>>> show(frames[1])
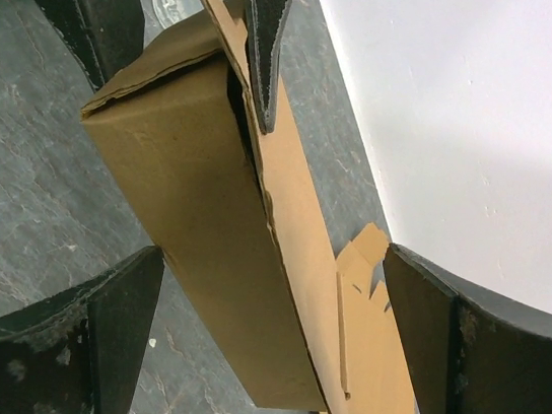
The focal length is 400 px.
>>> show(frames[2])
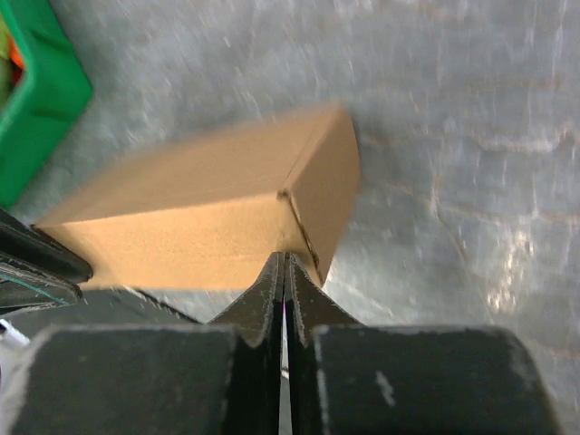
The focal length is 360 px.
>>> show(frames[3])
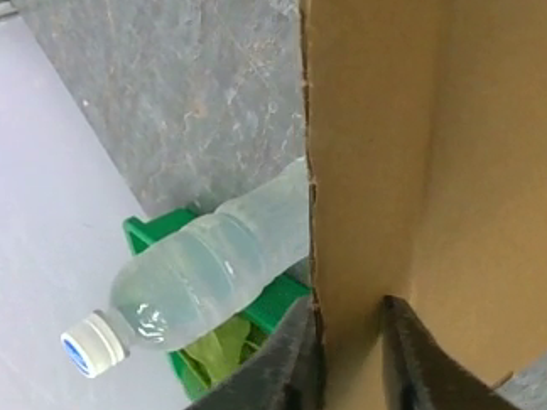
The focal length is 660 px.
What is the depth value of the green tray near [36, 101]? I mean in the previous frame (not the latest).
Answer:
roughly 29.8 cm
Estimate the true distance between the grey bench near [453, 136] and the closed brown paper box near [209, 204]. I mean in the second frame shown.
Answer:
roughly 14.0 cm
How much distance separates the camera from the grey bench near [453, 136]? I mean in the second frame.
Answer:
roughly 19.8 cm
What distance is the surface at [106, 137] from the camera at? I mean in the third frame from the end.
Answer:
roughly 11.2 cm
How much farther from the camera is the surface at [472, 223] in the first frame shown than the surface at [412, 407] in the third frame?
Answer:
64.3 cm
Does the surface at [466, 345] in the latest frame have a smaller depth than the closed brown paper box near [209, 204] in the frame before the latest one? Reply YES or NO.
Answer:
NO
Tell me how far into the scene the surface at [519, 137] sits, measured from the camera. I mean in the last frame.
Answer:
roughly 17.5 cm
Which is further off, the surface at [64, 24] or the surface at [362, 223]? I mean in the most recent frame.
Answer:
the surface at [64, 24]
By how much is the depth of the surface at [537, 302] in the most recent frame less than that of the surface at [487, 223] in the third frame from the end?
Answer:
48.8 cm
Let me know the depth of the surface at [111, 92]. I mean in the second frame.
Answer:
roughly 32.7 cm
